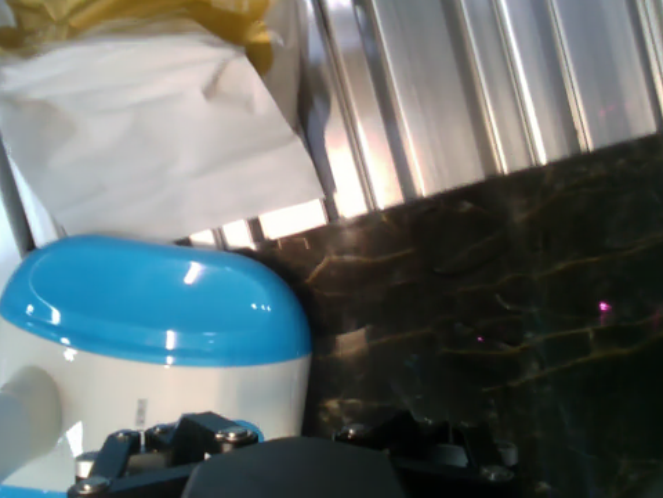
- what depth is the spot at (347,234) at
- It's 30.8 cm away.
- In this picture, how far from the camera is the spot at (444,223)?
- I'd say 30.4 cm.
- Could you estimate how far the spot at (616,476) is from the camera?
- Estimated at 31.4 cm.
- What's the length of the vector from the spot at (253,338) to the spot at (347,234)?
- Straight line: 6.8 cm.
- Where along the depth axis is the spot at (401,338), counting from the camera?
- It's 31.2 cm away.
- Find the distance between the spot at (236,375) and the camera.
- Roughly 28.6 cm from the viewpoint.
